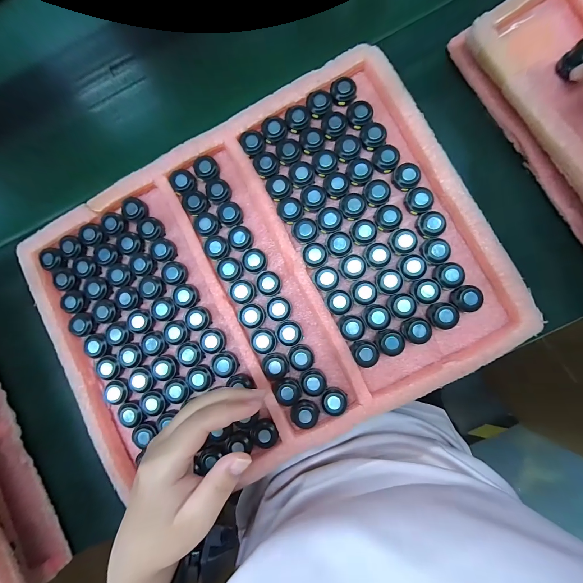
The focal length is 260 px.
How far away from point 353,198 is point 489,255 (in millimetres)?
158

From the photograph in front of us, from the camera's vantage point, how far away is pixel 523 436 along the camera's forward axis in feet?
2.924

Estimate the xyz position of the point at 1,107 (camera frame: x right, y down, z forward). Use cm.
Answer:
(-50.9, -32.3, 46.4)

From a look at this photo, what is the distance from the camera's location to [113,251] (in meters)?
0.321

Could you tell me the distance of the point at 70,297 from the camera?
1.060 ft

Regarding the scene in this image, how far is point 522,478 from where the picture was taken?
0.885 meters

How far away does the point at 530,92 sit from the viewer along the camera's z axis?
0.895ft

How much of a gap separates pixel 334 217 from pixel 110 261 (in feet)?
0.908

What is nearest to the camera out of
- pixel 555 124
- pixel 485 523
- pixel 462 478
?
pixel 485 523

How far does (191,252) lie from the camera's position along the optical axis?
1.040ft

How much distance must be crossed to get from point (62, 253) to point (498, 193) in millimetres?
546

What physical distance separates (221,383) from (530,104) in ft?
1.478

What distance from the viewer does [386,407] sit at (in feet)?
0.927

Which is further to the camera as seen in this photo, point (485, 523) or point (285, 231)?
point (285, 231)

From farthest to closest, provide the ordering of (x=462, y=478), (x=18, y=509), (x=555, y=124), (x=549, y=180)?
1. (x=18, y=509)
2. (x=549, y=180)
3. (x=555, y=124)
4. (x=462, y=478)

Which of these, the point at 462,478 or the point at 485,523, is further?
the point at 462,478

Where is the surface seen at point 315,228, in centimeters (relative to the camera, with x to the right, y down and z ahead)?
(2.7, -7.3, 30.2)

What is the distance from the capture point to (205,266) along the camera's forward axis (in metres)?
0.312

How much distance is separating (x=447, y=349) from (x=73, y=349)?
0.439 metres

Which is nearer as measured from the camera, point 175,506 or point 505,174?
point 175,506

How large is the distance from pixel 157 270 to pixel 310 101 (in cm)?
27.4

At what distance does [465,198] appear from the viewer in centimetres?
28.6

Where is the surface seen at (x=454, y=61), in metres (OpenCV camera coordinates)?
(0.198, -0.279, 0.320)
